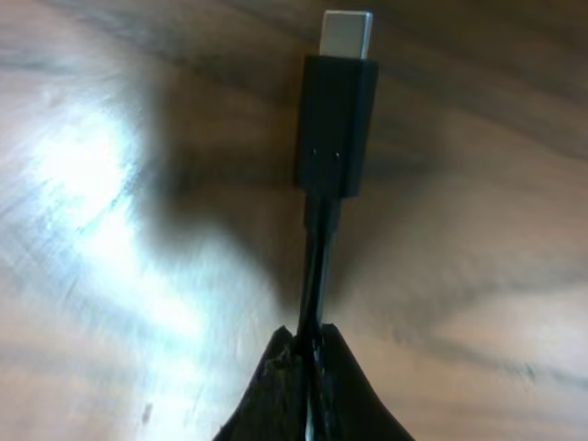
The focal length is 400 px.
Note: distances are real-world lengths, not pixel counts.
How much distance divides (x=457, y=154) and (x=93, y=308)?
0.092m

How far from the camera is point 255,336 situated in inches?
4.17

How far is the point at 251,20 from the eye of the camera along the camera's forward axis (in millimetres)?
71

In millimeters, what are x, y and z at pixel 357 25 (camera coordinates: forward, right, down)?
(70, 11, -35)

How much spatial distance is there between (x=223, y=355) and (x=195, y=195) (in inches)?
1.88

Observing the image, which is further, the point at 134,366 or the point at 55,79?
the point at 134,366

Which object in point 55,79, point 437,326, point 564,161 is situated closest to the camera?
point 55,79

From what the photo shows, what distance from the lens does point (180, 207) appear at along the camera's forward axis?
0.086m

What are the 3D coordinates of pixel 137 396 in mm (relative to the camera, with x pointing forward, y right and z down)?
(111, -44, 49)

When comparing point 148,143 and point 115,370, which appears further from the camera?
point 115,370

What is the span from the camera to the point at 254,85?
0.249 feet

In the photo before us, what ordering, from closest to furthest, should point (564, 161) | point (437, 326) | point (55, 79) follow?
point (55, 79)
point (564, 161)
point (437, 326)

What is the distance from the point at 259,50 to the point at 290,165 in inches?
0.93

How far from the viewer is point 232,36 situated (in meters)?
0.072

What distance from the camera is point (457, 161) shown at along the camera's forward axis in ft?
0.292

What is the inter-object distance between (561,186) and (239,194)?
7.8cm

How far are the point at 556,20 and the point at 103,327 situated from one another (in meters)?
0.121

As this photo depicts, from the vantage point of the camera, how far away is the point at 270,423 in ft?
0.191

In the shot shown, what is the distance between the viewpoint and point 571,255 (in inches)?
4.20

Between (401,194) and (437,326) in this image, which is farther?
(437,326)

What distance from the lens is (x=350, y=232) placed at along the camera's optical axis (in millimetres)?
94

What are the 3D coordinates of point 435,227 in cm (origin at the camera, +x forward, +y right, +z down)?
(9.7, 3.5, 0.2)

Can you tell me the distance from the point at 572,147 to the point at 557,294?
4.5 cm
